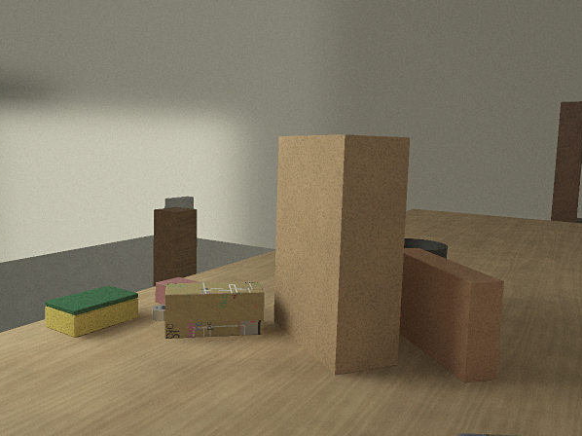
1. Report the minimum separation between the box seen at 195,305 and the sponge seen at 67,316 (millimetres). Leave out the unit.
47
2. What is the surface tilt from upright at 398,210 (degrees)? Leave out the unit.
0
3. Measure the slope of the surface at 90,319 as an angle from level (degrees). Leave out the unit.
90
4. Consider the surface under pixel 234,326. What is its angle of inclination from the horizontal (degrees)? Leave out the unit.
90
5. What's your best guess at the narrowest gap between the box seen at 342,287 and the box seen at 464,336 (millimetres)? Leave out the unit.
47
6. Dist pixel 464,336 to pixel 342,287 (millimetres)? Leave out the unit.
131
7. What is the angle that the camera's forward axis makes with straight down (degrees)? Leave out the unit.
82
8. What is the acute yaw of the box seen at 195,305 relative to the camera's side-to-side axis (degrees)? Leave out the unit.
12
